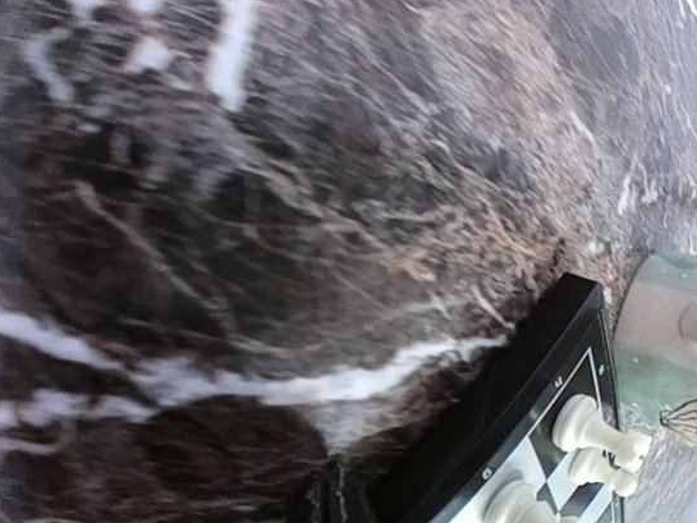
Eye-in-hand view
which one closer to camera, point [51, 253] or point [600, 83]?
point [51, 253]
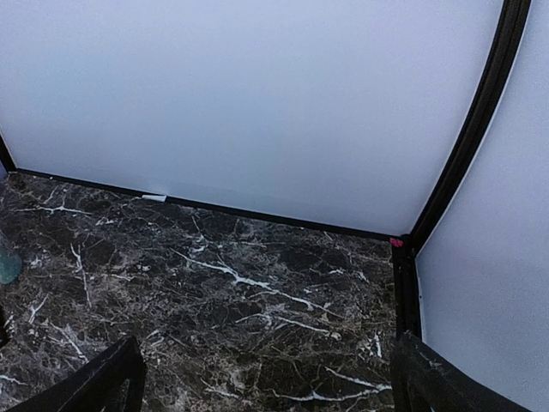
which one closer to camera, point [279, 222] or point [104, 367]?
point [104, 367]
